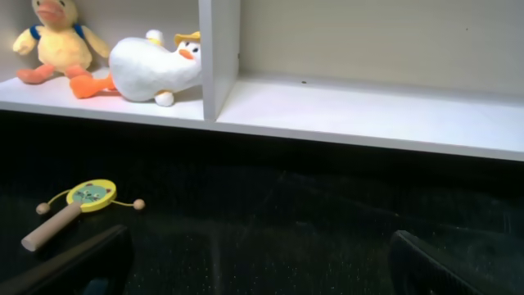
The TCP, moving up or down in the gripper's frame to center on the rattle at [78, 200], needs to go 12 centimetres down.
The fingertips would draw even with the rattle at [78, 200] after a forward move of 16 centimetres.
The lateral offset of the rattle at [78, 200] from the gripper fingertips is 21 centimetres to the left.
